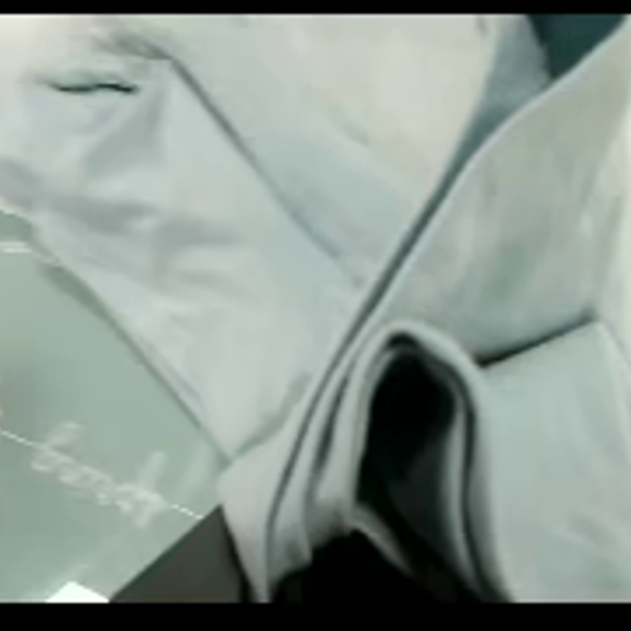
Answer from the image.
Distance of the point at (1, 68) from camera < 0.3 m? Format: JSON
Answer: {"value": false}
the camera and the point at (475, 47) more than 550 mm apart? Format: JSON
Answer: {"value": false}
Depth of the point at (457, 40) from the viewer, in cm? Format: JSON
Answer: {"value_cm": 37.9}
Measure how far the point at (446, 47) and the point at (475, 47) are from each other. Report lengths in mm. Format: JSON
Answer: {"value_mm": 13}
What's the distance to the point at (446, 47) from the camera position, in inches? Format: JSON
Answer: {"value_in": 15.0}
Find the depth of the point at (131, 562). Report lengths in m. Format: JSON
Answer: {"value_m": 0.406}
